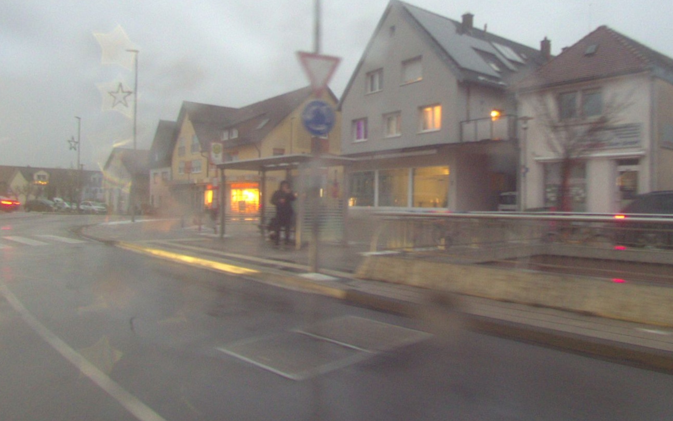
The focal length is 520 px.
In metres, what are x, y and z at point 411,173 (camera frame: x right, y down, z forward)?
(4.12, -1.97, 28.50)

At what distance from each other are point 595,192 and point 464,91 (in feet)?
27.0

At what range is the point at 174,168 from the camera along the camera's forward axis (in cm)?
6303

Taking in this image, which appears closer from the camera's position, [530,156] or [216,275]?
[216,275]

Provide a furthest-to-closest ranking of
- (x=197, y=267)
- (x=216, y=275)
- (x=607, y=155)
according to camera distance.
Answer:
(x=607, y=155), (x=197, y=267), (x=216, y=275)

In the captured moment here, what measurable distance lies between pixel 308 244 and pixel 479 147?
13436 mm

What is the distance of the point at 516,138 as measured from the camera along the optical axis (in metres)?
23.5

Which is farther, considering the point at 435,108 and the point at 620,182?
the point at 435,108

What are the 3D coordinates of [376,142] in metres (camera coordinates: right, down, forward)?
(2.42, -3.94, 30.68)

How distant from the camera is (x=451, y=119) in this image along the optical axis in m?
25.8

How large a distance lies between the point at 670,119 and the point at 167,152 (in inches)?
2156

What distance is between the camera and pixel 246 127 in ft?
164

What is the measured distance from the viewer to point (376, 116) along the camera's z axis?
101 ft

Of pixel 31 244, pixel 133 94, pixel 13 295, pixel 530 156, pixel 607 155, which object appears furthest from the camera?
pixel 133 94

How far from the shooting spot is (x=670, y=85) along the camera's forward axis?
20.0m

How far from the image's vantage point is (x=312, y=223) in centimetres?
1398

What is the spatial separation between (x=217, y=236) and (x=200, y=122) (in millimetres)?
43595

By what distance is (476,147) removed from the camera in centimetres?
2439

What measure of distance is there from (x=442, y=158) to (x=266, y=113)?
96.9 feet

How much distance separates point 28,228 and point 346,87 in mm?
19214

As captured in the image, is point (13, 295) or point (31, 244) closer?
point (13, 295)

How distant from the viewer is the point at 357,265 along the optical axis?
30.9 feet

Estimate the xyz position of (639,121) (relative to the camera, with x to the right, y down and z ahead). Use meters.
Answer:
(11.78, -3.37, 19.62)
